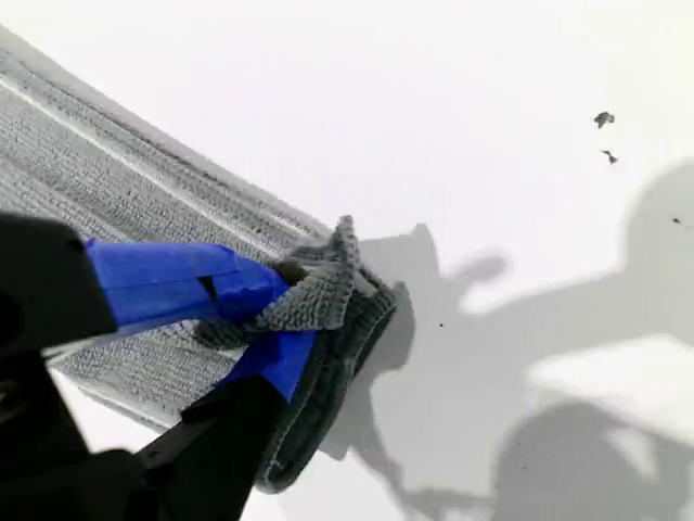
Depth to the surface at (454, 433), please.
approx. 0.167 metres
Depth to the surface at (227, 125), please.
approx. 0.171 metres
Depth to the surface at (582, 277), please.
approx. 0.141 metres
